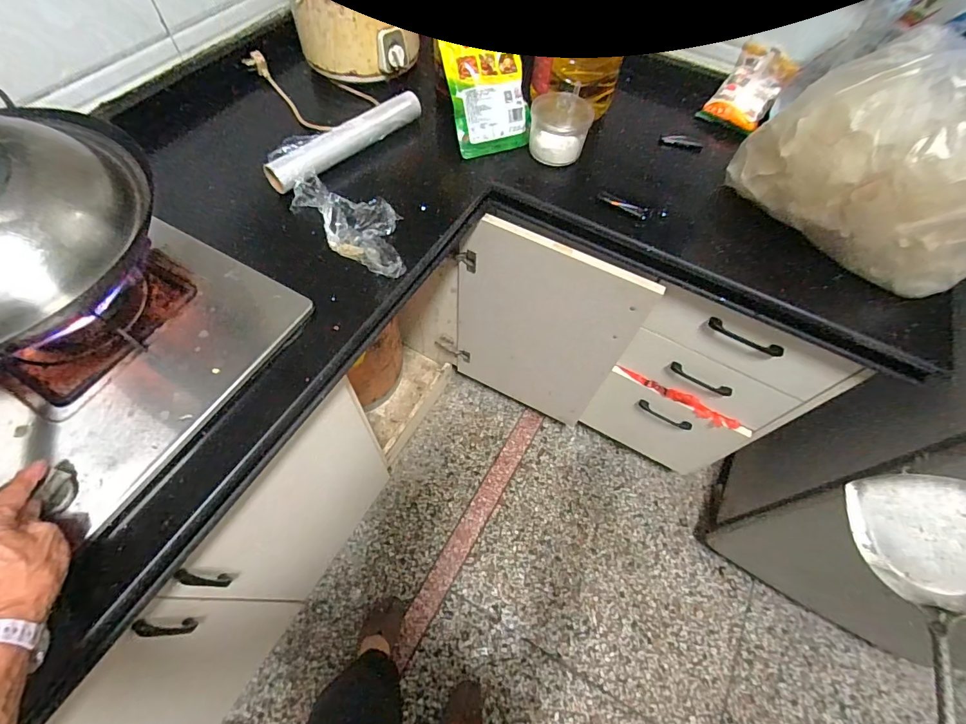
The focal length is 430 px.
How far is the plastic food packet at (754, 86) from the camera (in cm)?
81.0
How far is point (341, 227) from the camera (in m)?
0.631
